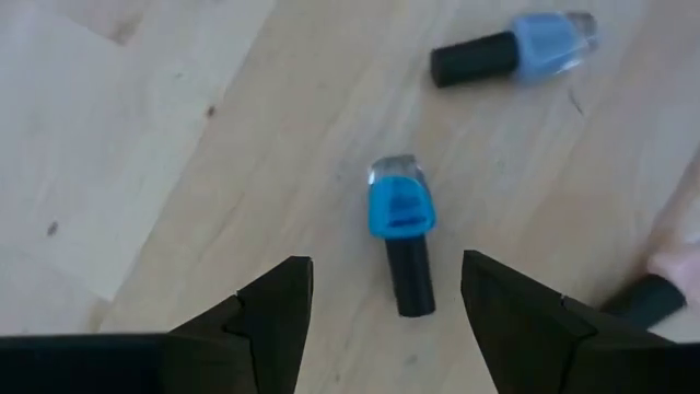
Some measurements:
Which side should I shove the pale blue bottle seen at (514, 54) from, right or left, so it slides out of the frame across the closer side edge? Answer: left
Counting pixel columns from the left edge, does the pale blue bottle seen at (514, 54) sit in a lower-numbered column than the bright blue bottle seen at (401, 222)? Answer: no
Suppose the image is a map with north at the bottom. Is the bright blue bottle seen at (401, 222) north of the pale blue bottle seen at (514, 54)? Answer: yes
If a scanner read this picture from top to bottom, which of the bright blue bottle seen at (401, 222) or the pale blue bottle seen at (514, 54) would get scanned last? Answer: the bright blue bottle
